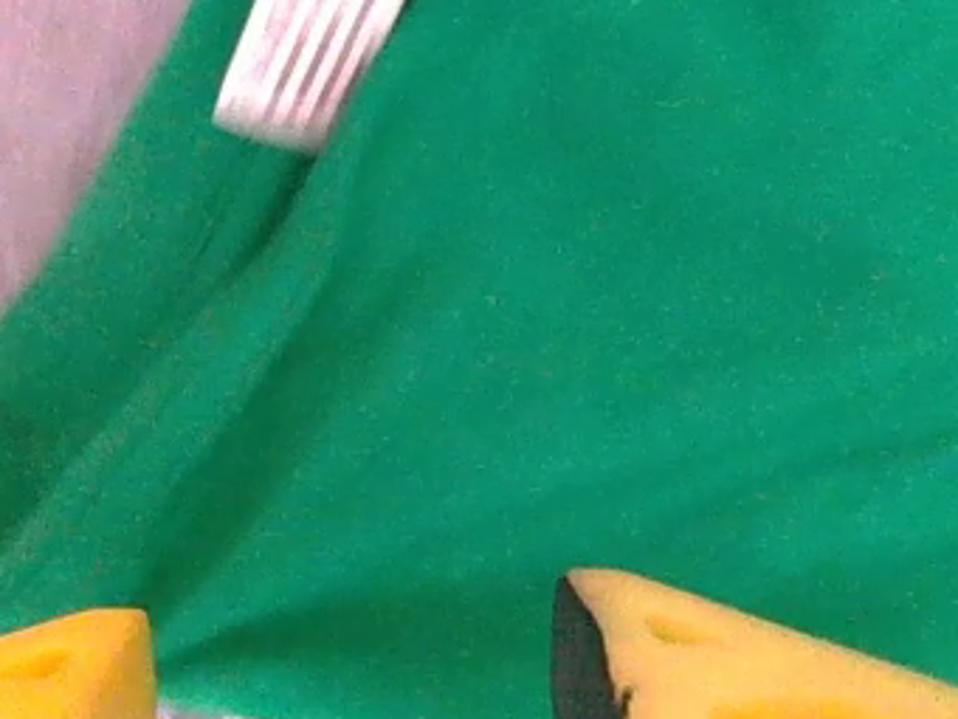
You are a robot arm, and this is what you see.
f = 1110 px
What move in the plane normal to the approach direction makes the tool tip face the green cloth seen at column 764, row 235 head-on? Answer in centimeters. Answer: 6 right / 0 up
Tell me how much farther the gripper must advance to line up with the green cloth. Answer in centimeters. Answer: 7
